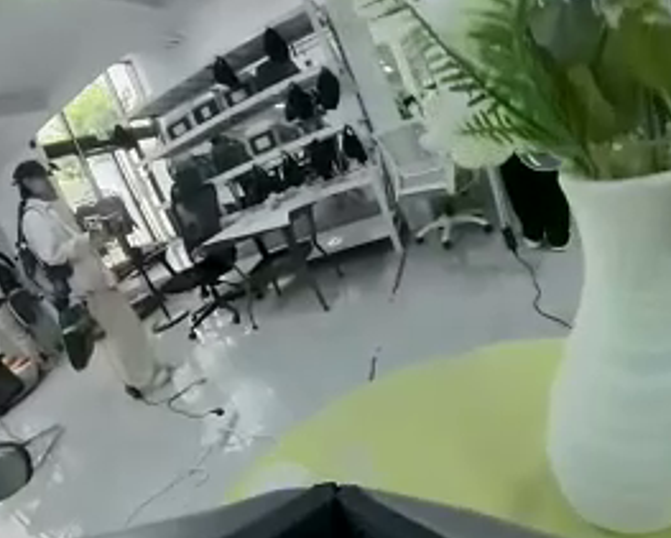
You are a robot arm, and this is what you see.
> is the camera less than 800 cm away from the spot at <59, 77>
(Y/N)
Y.
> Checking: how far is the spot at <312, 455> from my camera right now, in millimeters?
Approx. 327 mm.
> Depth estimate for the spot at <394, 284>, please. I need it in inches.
Approx. 90.3 in.
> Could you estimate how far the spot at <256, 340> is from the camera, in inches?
Approx. 89.7 in.
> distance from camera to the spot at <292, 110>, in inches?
Approx. 101.6 in.
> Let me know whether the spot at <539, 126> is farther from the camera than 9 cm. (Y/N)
Y.
